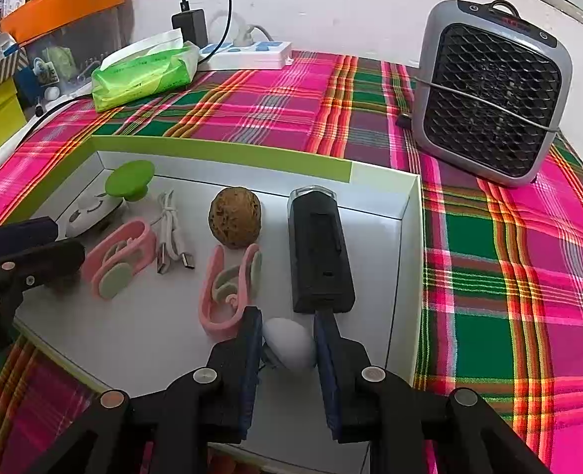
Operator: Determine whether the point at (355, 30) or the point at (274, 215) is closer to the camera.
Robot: the point at (274, 215)
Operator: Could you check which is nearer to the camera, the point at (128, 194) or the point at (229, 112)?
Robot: the point at (128, 194)
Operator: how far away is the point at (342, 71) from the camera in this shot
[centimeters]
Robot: 37 cm
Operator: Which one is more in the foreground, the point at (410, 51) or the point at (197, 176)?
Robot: the point at (197, 176)
